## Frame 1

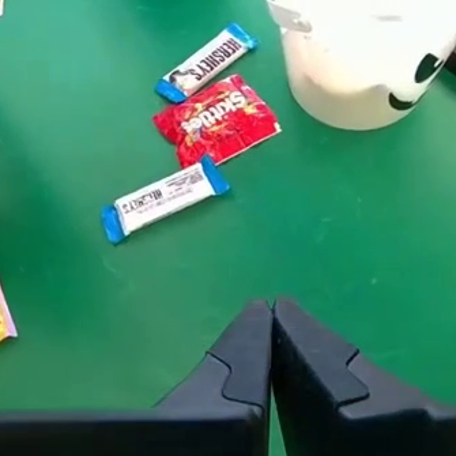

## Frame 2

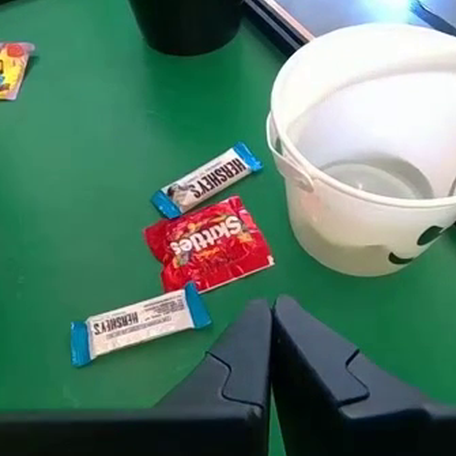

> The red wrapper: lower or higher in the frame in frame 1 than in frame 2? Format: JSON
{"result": "higher"}
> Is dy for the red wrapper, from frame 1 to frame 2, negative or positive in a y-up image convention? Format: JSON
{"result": "negative"}
